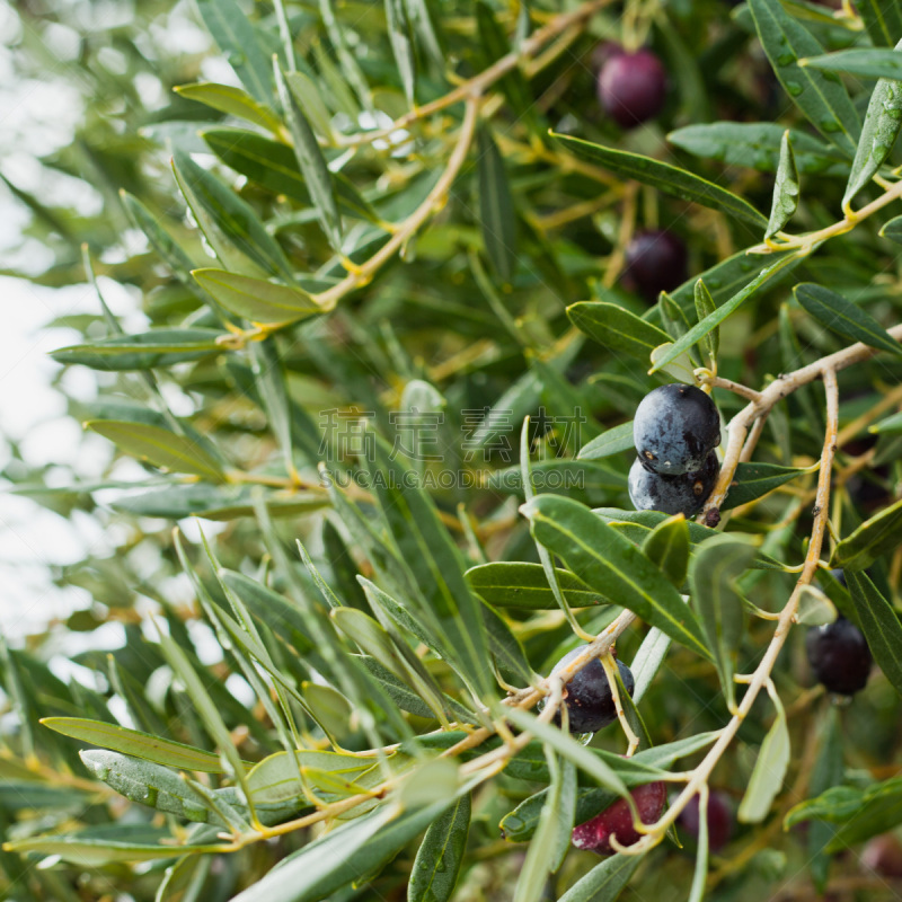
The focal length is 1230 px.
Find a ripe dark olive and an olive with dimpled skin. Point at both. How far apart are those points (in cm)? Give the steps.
Ripe dark olive: at (621, 820), depth ~ 23.4 cm
Olive with dimpled skin: at (675, 429), depth ~ 22.0 cm
Offset in the image plane ~ 7.5 cm
Depth offset = 23.4 - 22.0 = 1.4 cm
Distance = sqrt(offset in the image plane**2 + depth offset**2) = sqrt(7.5**2 + 1.4**2) = 7.6 cm
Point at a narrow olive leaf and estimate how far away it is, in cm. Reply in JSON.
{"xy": [666, 179], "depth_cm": 24.4}
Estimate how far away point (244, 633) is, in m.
0.215
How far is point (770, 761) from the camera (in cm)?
19.7
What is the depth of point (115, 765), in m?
0.222
